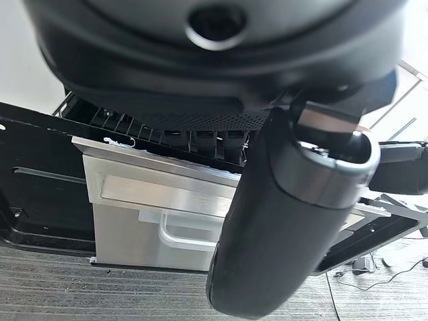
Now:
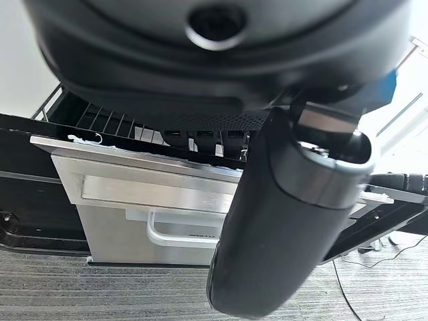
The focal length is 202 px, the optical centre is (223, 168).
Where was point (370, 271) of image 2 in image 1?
[365, 293]
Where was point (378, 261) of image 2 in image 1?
[373, 284]
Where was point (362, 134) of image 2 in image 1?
on the gripper
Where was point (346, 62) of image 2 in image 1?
on the gripper
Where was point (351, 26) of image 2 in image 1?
on the gripper
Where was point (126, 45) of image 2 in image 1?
on the gripper
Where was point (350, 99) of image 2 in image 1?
on the gripper
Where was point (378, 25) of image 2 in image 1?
on the gripper
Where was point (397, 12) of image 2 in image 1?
on the gripper
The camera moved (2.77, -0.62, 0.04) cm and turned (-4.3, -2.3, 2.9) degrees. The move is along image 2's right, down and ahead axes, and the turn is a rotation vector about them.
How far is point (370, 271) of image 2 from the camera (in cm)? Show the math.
Same point in image 1: (365, 293)
Lens distortion: small
Without the rotation = (365, 293) rotated by (4.3, 2.3, -2.9) degrees = (377, 269)
Disparity in x = 377 - 370 = 7 px, too small to triangulate
Depth by eye: about 87.1 cm
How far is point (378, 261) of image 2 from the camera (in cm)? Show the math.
Same point in image 1: (373, 284)
Lens distortion: small
Without the rotation = (373, 284) rotated by (4.3, 2.3, -2.9) degrees = (385, 260)
Disparity in x = 385 - 378 = 7 px, too small to triangulate
Depth by eye: about 91.3 cm
